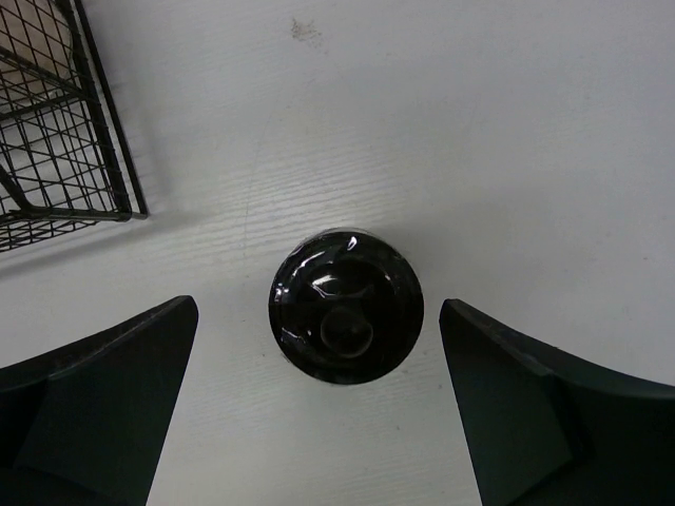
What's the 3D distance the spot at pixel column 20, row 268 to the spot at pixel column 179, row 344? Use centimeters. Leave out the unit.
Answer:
21.1
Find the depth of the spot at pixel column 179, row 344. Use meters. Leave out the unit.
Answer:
0.136
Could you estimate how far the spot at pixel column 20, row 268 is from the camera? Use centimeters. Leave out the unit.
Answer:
27.3
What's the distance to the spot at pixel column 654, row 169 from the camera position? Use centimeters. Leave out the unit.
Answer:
25.8
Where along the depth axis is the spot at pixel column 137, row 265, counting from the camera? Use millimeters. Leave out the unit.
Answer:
271
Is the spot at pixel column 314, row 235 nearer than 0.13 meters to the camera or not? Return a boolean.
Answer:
False
